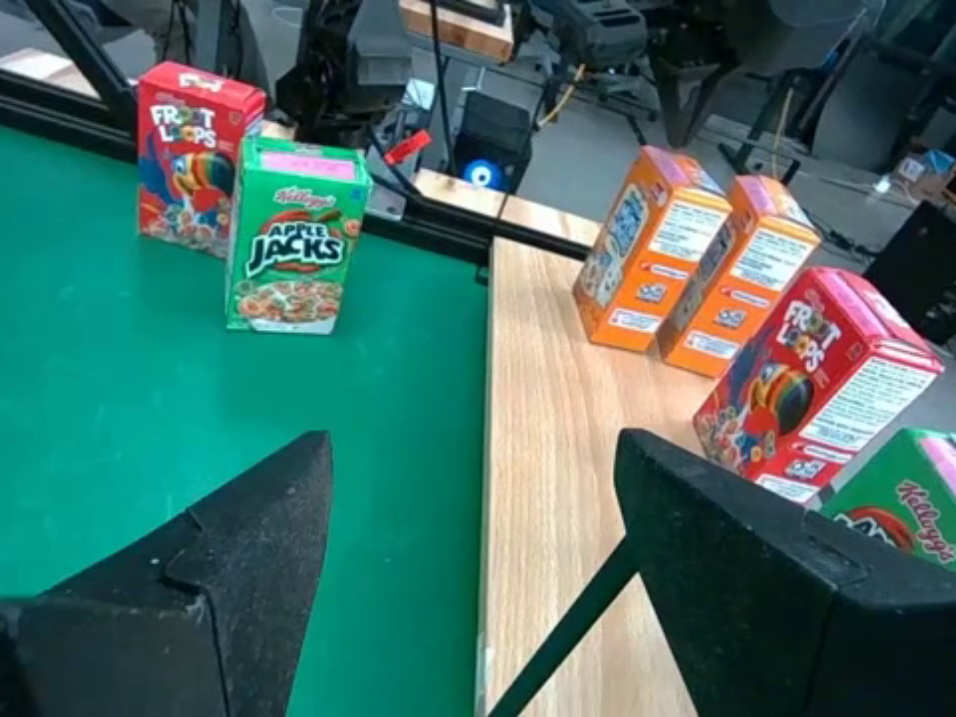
Relative to the gripper's fingertips, the green cereal box located at x=301, y=180 is positioned 82 mm to the left, 19 mm up and 288 mm forward.
Only counting the approach direction, the orange box located at x=668, y=216 is forward of the fingertip plane by 306 mm.
The horizontal offset in the image from the tool tip to the orange box located at x=668, y=216 is 136 mm to the right.
The camera is separated from the red box located at x=837, y=365 by 313 mm.
From the hand's current position, the red box located at x=837, y=365 is to the right.
